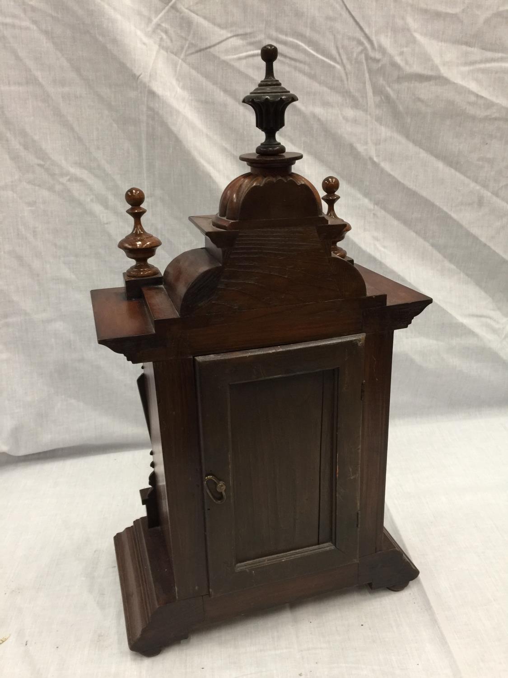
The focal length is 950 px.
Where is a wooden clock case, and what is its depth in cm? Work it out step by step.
Position in the image: (257, 401)
Endpoints: (243, 610), (272, 50)
Span in pixels = sqrt((272 - 243)^2 + (610 - 50)^2) = 561 px
Real span ≈ 47.2 cm
Distance from the camera = focal length * real span / span in pixels = 950 * 47.2 / 561 = 79.9 cm
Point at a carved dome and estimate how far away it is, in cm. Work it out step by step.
Position in the image: (268, 195)
Endpoints: (219, 203), (314, 187)
Span in pixels = sqrt((314 - 219)^2 + (203 - 187)^2) = 96 px
Real span ≈ 7.6 cm
Distance from the camera = focal length * real span / span in pixels = 950 * 7.6 / 96 = 75.2 cm
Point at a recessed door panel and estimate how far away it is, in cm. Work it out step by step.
Position in the image: (281, 459)
Endpoints: (267, 581), (293, 345)
Span in pixels = sqrt((293 - 267)^2 + (581 - 345)^2) = 237 px
Real span ≈ 20.3 cm
Distance from the camera = focal length * real span / span in pixels = 950 * 20.3 / 237 = 81.4 cm
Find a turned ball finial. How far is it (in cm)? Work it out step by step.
Position in the image: (270, 104)
Endpoints: (269, 44), (270, 154)
Span in pixels = sqrt((270 - 269)^2 + (154 - 44)^2) = 110 px
Real span ≈ 8.6 cm
Distance from the camera = focal length * real span / span in pixels = 950 * 8.6 / 110 = 74.3 cm
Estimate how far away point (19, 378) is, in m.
1.15
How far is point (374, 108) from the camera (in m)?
1.08
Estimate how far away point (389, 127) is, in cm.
109.1
